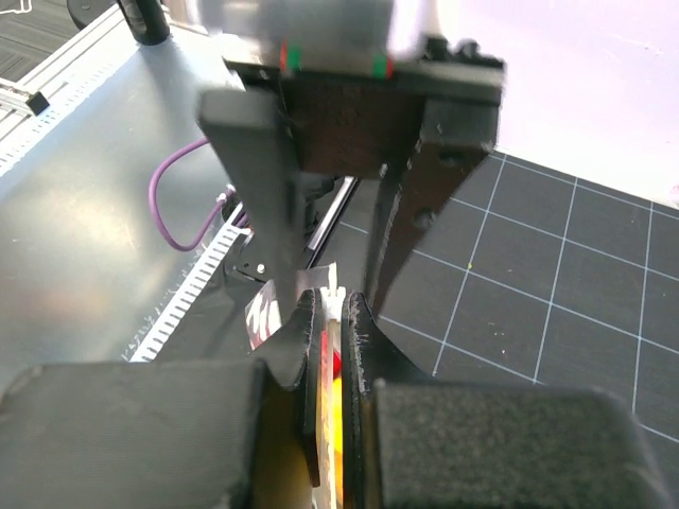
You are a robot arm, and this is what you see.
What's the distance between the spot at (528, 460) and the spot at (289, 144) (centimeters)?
About 12.0cm
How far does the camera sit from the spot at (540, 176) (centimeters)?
About 61.5cm
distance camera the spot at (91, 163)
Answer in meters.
About 0.613m
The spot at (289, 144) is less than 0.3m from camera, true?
Yep
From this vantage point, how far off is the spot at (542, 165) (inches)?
About 24.6in
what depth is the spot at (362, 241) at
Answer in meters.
About 0.556m
